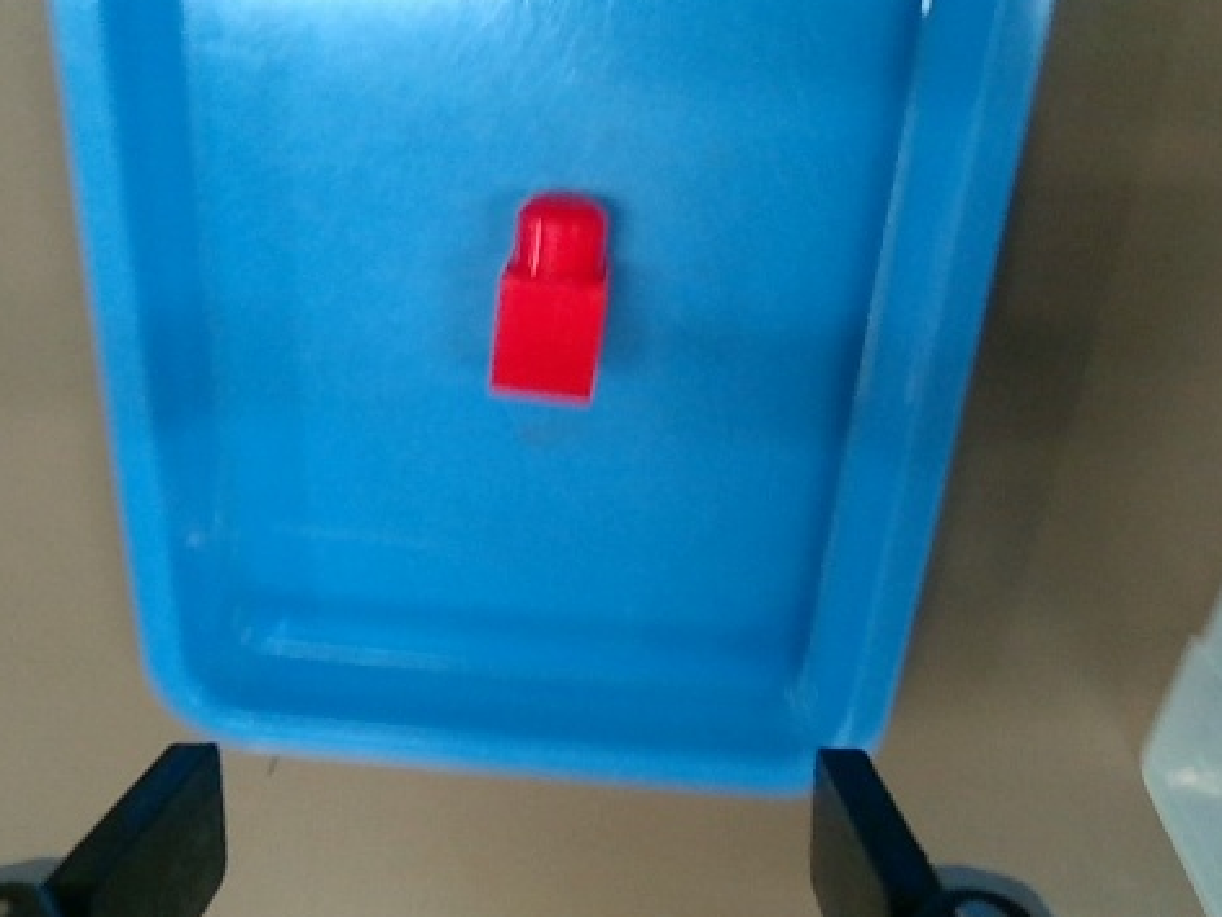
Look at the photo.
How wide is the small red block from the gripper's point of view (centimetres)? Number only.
3.1
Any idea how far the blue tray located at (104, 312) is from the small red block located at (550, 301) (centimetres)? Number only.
13.6
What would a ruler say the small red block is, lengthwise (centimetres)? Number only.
6.2
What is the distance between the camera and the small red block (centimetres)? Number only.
29.3
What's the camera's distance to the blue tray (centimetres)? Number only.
30.3
